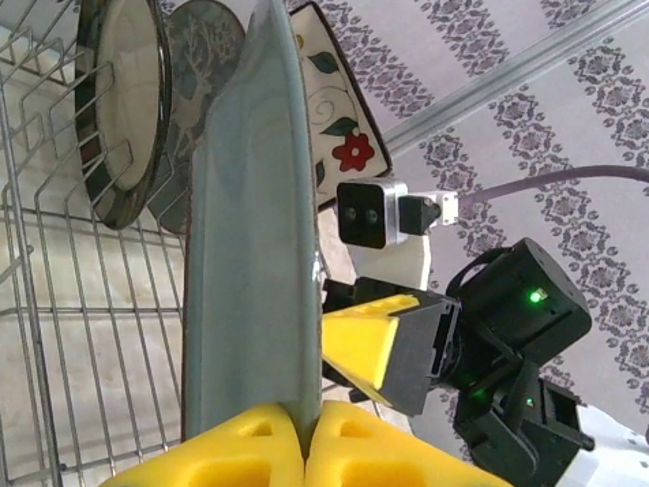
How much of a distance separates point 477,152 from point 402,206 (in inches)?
25.32

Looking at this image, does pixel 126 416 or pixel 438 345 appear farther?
pixel 126 416

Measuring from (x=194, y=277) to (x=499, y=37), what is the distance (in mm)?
807

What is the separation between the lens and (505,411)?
0.362 m

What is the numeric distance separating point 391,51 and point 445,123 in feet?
0.731

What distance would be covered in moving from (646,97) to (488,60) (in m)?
0.234

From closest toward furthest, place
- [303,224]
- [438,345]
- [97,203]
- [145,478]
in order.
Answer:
[145,478]
[303,224]
[438,345]
[97,203]

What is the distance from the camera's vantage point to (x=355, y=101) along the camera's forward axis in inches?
20.11

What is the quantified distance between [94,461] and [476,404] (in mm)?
276

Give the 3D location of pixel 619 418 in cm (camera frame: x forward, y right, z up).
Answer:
(76.7, 41.3, -24.4)

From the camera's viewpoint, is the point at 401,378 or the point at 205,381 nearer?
the point at 205,381

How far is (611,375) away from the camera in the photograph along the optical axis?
0.777 m

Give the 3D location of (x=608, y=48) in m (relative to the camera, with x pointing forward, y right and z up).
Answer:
(0.830, 0.435, 0.299)

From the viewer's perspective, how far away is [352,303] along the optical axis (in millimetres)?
347

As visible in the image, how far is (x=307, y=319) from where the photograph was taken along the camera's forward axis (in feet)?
0.318

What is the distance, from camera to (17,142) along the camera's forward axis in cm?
44.7

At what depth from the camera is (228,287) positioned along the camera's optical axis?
127 mm

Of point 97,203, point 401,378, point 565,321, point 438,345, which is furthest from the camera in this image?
point 97,203

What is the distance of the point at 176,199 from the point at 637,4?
0.739m

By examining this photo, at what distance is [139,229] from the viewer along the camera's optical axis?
519 millimetres

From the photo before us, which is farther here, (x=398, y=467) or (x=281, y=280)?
(x=281, y=280)

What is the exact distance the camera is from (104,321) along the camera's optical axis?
1.462 ft

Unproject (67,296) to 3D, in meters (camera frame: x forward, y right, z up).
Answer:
(0.426, -0.209, -0.043)
